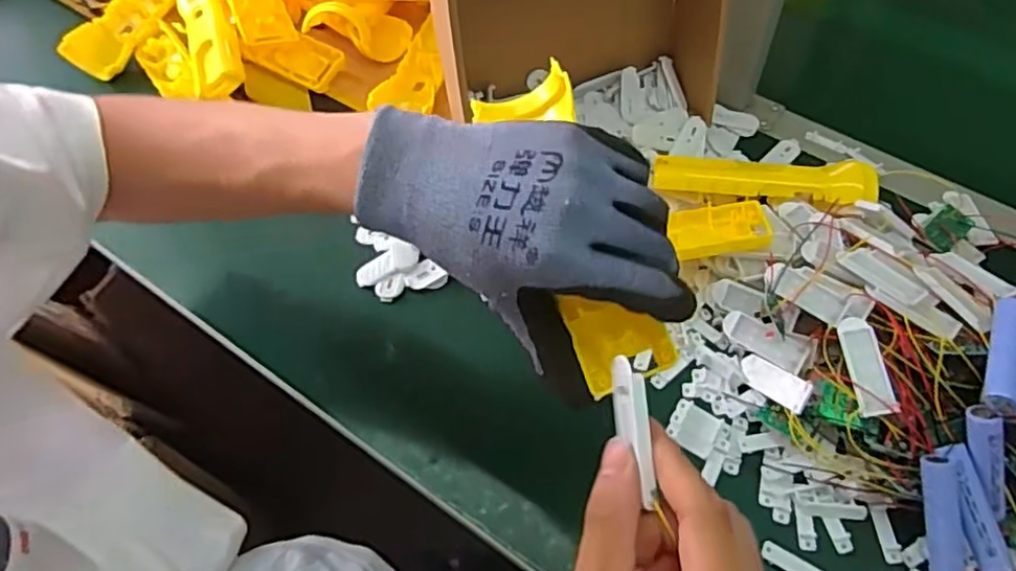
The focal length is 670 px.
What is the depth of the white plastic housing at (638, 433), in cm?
26.7
